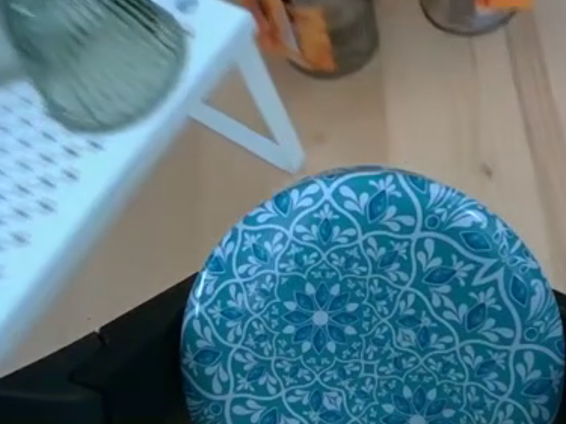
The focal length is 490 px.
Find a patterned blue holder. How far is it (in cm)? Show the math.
Pixel: (372, 320)
Edges: (183, 321), (560, 321)
Size in pixels = 560 - 183 = 377 px
True size ≈ 5.8 cm
Distance from the camera = focal length × true size / size in pixels = 490 × 5.8 / 377 = 7.5 cm
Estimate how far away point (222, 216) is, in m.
0.359
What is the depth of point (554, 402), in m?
0.074
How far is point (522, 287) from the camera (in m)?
0.072
